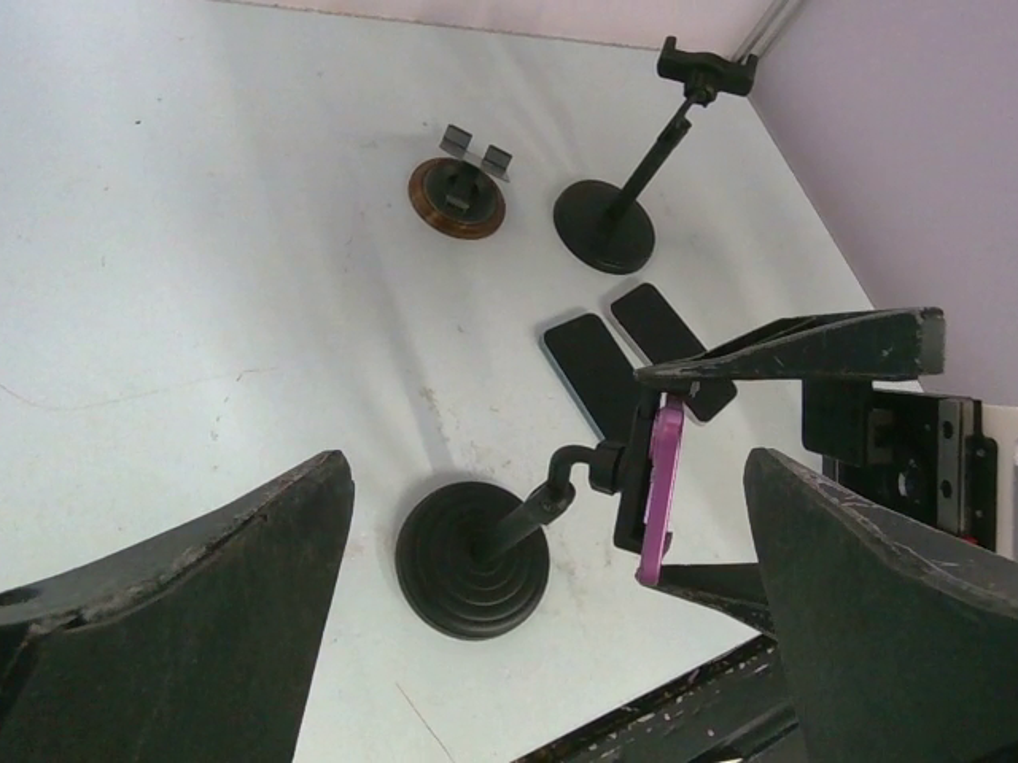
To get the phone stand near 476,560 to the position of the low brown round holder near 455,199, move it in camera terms 0.04 metres left, 0.29 metres up and 0.14 metres forward.
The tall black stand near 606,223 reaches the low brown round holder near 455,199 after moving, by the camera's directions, 0.14 metres left, 0.01 metres up and 0.07 metres back.
